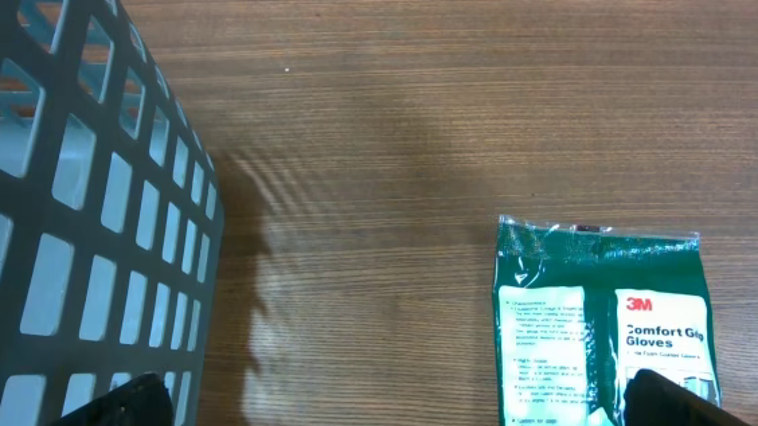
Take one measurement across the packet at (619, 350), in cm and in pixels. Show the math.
Physical size ≈ 13.1 cm
Endpoints: (496, 350), (712, 350)
Apparent size = 712 - 496 = 216 px
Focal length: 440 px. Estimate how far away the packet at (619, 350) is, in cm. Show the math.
Distance = focal length · physical size / apparent size = 440 · 13.1 / 216 = 26.7 cm
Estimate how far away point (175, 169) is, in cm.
20.2
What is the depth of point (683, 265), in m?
0.28
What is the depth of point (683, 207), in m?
0.30
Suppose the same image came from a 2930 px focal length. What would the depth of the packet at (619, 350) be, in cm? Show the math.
Distance = focal length · physical size / apparent size = 2930 · 13.1 / 216 = 177.7 cm
